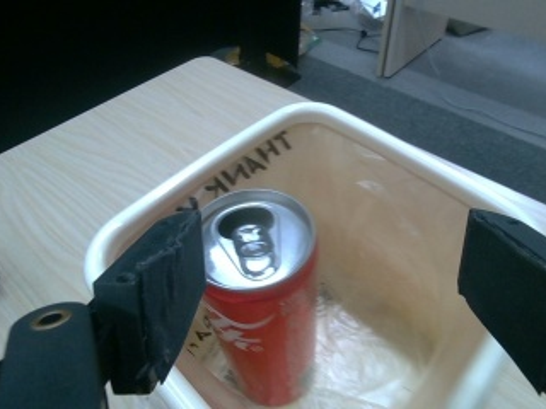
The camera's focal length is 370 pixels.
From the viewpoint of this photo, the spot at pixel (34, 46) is 34.6 inches away.
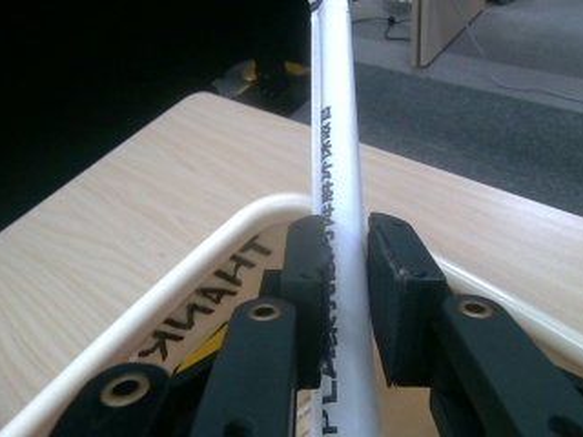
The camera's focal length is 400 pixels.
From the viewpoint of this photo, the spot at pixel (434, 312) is 2.9 inches away.
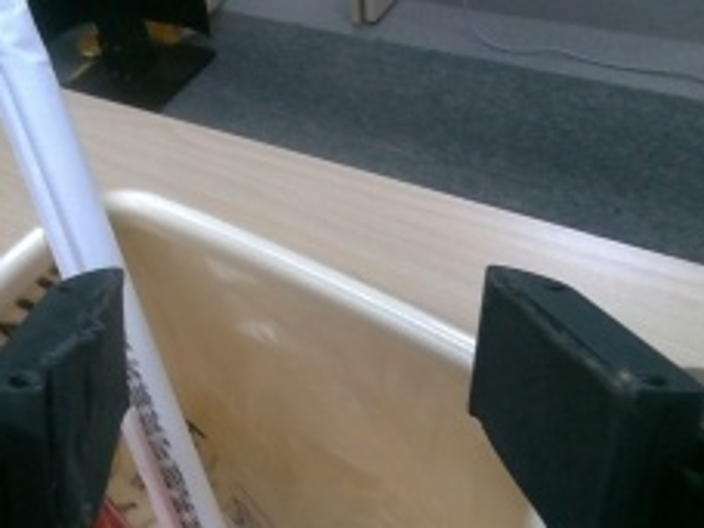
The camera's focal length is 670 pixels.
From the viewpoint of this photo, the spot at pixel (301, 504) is 10.6 inches away.
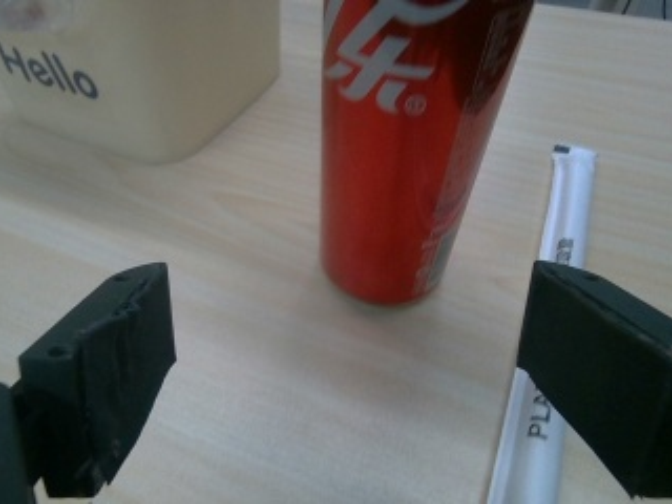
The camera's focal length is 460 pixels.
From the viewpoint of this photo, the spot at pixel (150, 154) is 9.8 inches away.
